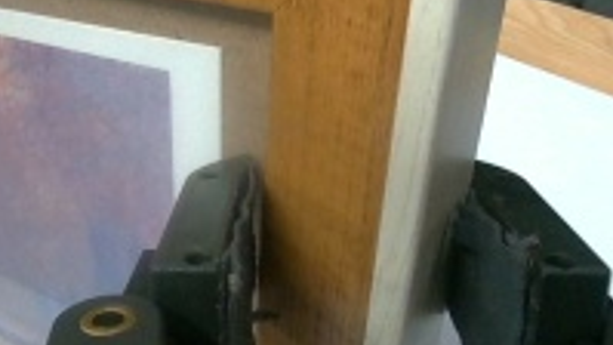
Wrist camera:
Between the point at x=247, y=214 and the point at x=146, y=56, the one closer to the camera is the point at x=247, y=214.
The direct distance between the point at x=247, y=214 and the point at x=546, y=177 works out to 22.0 centimeters.
Depth-wise, of the point at x=321, y=112 and the point at x=485, y=137, the nearer is the point at x=321, y=112.
